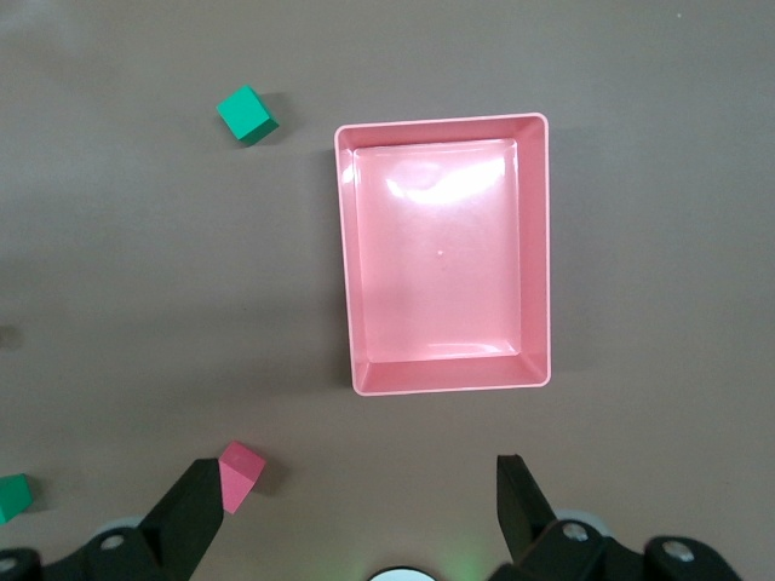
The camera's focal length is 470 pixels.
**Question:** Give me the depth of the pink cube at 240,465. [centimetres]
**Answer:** 65.7 centimetres.

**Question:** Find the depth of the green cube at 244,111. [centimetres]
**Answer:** 57.4 centimetres.

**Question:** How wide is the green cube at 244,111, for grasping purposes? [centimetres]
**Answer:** 5.0 centimetres.

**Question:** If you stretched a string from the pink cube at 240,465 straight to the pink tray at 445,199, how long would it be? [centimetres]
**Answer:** 46.8 centimetres.

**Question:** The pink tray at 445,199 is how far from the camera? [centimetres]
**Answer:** 63.3 centimetres.

